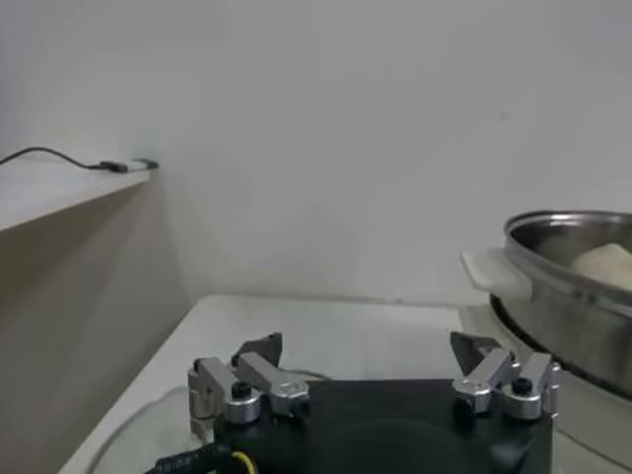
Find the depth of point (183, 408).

Roughly 47.5 centimeters.

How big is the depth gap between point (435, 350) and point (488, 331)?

Roughly 22.2 centimeters.

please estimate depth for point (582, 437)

Roughly 30.2 centimeters.

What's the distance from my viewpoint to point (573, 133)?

Roughly 63.5 centimeters.

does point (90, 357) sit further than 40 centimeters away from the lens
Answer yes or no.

Yes.

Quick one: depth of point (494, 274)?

Roughly 35.3 centimeters.

